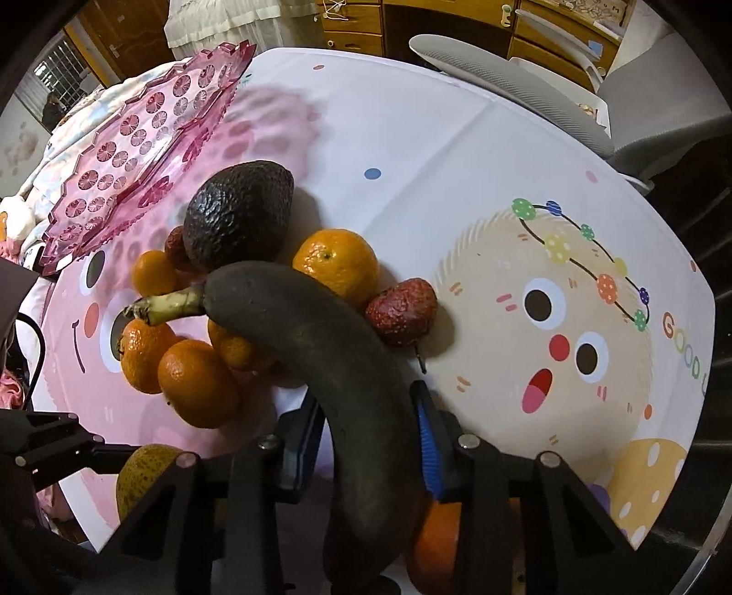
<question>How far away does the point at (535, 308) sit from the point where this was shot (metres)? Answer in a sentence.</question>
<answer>From the viewpoint of this photo, the point at (535, 308) is 0.134 m away.</answer>
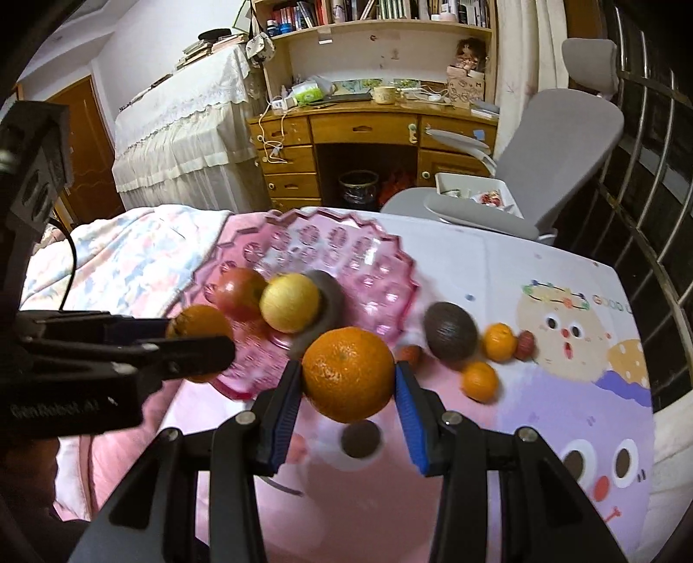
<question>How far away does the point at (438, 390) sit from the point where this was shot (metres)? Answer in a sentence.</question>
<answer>From the viewpoint of this photo, the point at (438, 390) is 0.254 m away.</answer>
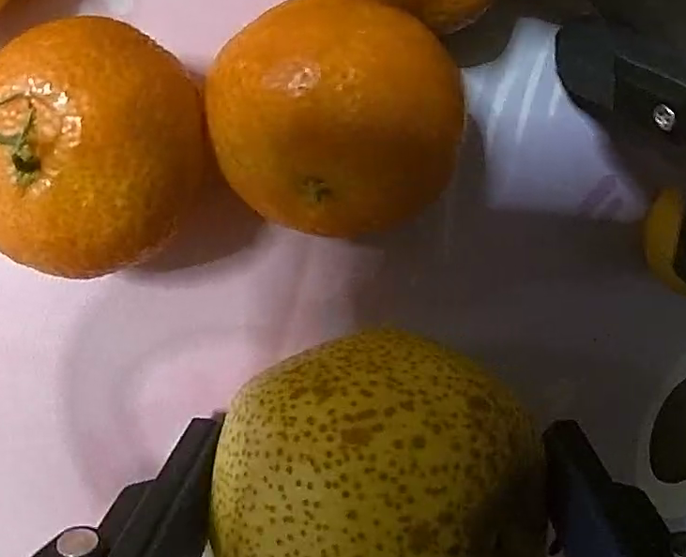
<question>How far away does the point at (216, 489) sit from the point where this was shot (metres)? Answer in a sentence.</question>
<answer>From the viewpoint of this photo, the point at (216, 489) is 0.092 m away.</answer>
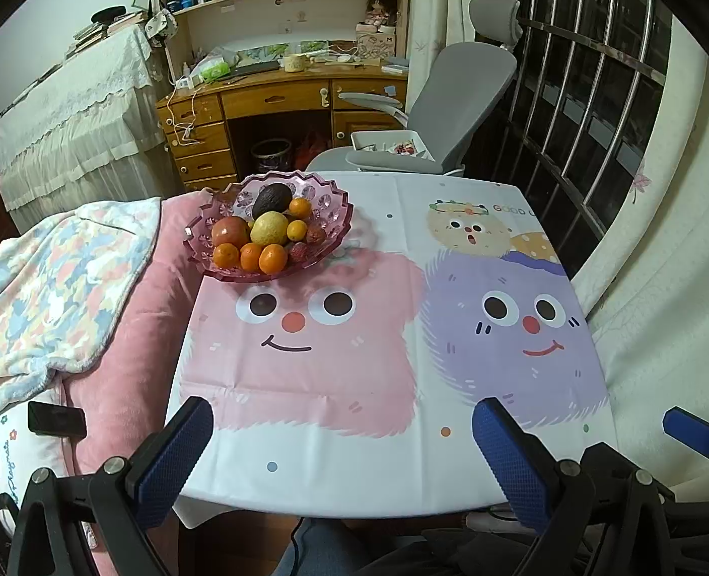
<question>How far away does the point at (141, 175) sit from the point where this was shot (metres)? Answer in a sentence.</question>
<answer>From the viewpoint of this photo, the point at (141, 175) is 1.244 m away.</answer>
